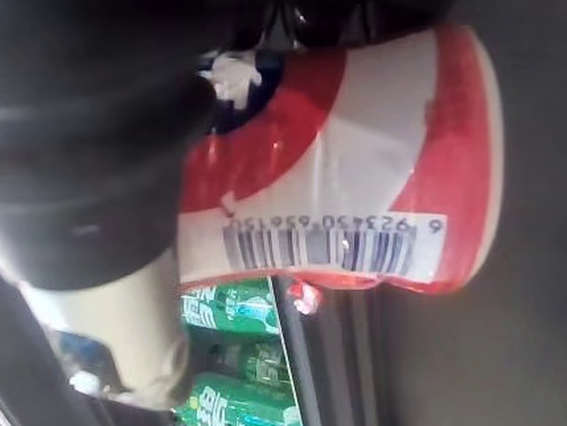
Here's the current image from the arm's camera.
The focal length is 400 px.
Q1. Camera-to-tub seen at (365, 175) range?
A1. 12.6 centimeters.

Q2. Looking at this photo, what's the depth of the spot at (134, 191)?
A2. 7.7 centimeters.

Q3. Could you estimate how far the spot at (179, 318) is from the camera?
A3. 10.9 centimeters.

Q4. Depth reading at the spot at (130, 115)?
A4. 6.7 centimeters.

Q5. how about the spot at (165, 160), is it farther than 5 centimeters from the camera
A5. Yes.

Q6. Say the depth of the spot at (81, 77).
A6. 5.6 centimeters.

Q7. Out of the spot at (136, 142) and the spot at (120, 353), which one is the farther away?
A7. The spot at (120, 353).

